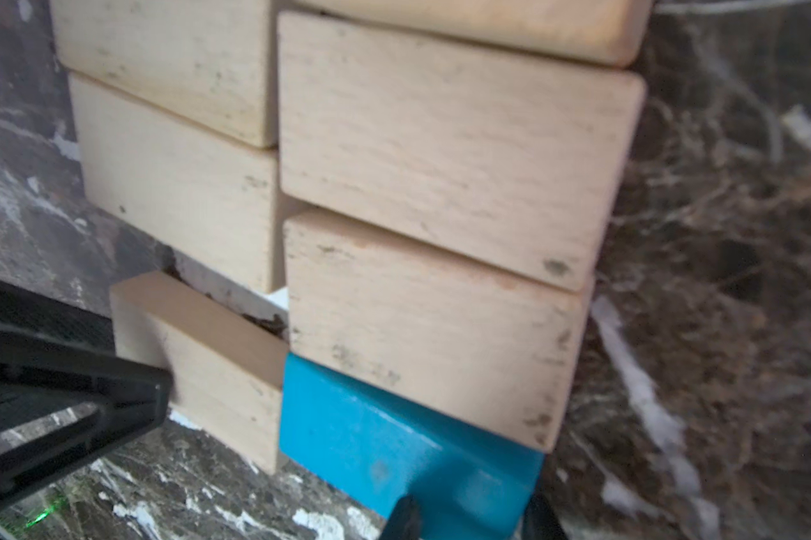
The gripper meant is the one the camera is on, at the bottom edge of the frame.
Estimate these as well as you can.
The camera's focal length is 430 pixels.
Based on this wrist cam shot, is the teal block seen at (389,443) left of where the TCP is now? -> Yes.
